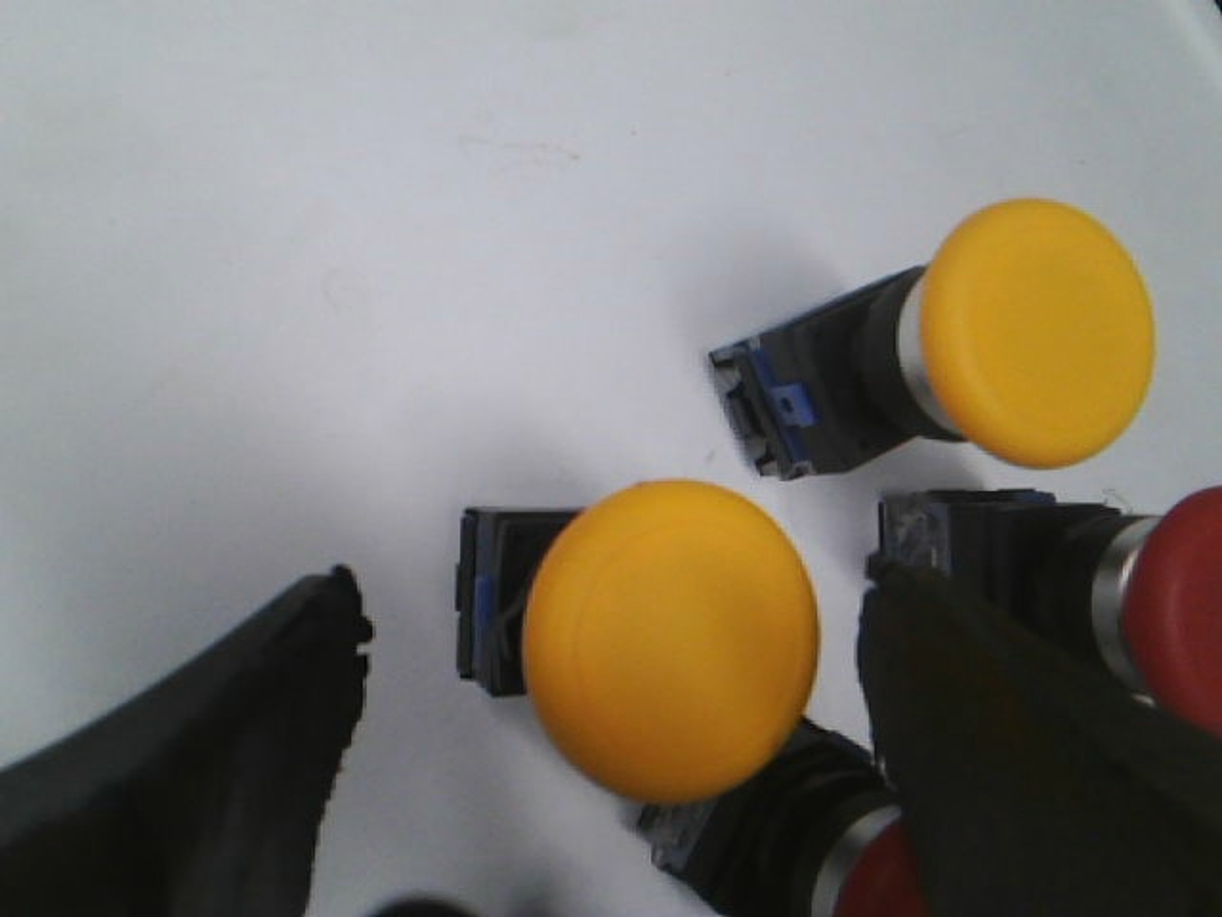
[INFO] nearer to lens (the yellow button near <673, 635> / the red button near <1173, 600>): The yellow button
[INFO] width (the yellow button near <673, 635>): 3.7 centimetres
